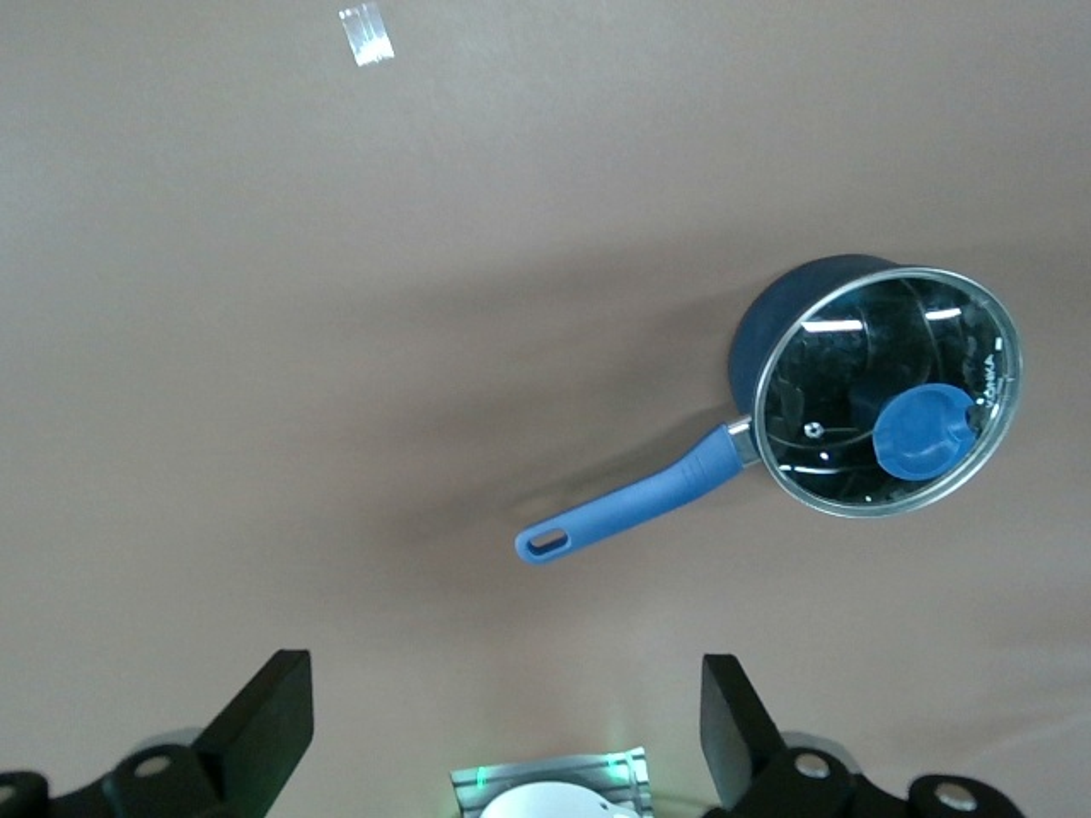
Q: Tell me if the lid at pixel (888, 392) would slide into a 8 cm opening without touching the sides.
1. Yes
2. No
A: 2
